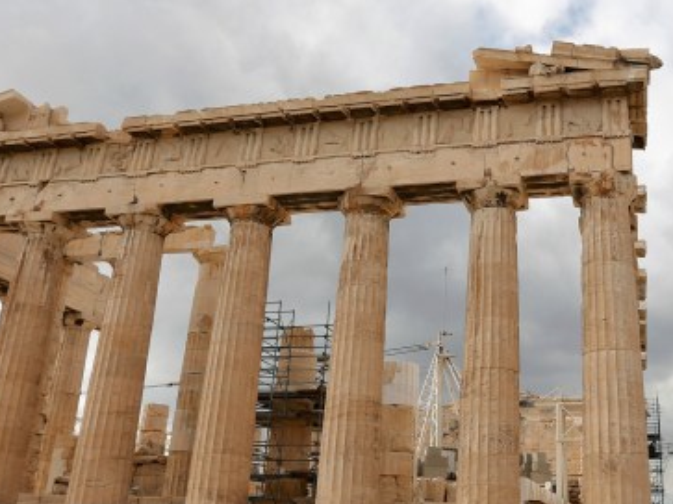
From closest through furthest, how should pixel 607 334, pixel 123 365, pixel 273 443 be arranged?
pixel 607 334 < pixel 123 365 < pixel 273 443

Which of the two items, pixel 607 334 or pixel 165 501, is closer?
pixel 607 334

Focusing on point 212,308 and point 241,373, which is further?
point 212,308

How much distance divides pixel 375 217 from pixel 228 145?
4811 mm

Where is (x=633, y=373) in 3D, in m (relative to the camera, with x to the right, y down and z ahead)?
(6.05, 2.47, 17.13)

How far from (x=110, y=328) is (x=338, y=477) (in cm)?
727

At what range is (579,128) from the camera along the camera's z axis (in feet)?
64.0

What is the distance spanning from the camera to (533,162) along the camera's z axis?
1955 centimetres

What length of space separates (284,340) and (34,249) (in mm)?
8442

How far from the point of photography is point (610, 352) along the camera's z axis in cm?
1732

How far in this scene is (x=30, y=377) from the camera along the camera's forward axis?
898 inches

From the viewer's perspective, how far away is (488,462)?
17464 mm

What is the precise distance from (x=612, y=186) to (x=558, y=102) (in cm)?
257

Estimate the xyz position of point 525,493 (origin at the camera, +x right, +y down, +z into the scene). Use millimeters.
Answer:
(6181, 7880, 27612)

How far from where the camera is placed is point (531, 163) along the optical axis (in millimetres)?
19552

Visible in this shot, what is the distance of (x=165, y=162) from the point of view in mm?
23234

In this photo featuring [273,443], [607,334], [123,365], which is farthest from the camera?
[273,443]

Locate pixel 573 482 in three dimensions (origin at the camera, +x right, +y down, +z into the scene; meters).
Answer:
(9.09, 8.82, 32.33)

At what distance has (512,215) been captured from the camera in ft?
64.1

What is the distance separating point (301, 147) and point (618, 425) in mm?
10312

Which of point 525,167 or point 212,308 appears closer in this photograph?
point 525,167

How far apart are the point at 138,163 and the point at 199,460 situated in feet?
28.1

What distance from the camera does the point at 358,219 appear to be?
20.6 metres
